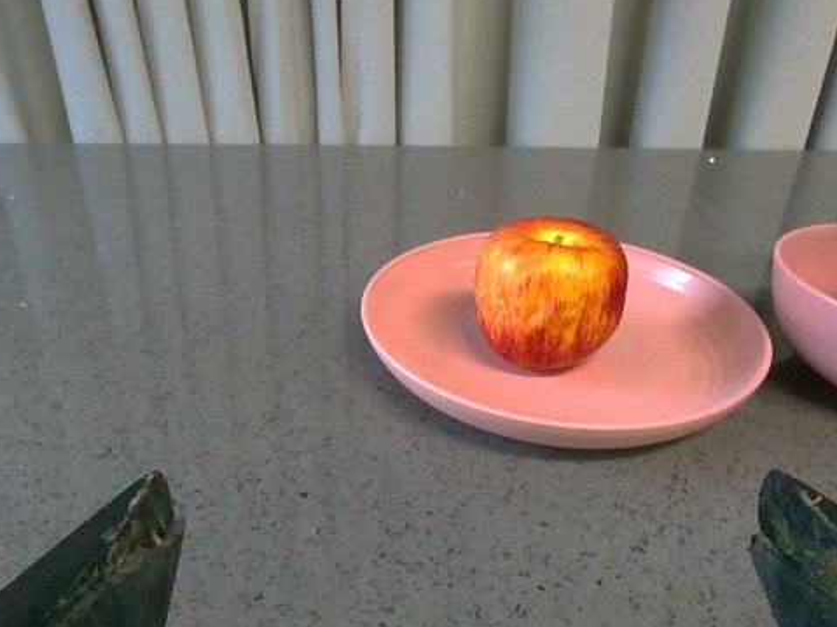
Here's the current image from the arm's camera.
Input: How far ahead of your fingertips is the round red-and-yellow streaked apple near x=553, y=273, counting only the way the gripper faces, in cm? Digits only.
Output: 18.9
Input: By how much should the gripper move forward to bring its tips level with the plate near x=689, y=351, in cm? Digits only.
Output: 21.5
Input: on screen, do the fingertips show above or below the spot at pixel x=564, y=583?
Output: above
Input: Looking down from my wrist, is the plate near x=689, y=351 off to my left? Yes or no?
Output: no
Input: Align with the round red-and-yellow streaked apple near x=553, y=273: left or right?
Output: right
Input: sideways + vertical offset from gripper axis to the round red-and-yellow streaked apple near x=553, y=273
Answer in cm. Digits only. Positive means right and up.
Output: [5.9, -5.5]
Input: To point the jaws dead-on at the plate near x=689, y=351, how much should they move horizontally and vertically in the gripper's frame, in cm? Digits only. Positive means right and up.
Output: [13.9, -10.9]
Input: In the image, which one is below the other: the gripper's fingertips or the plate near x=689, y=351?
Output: the gripper's fingertips
